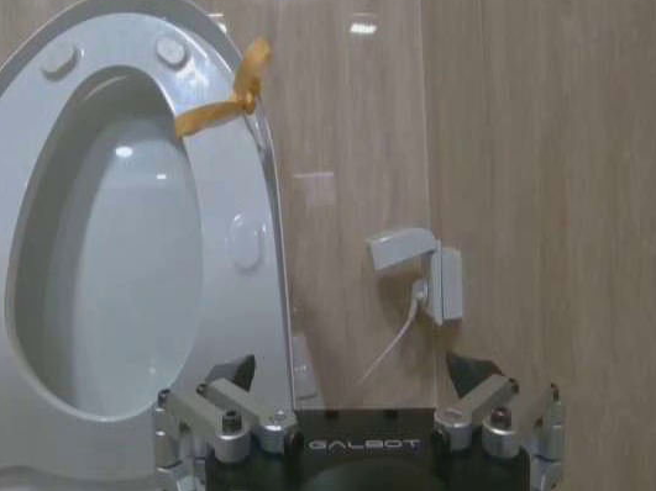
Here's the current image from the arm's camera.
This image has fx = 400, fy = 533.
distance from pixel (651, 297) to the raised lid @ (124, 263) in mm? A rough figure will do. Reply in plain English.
Estimated: 547 mm.
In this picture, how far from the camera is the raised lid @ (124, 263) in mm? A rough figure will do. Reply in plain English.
Roughly 499 mm from the viewpoint.
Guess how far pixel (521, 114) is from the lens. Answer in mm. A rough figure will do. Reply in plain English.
Estimated at 487 mm.
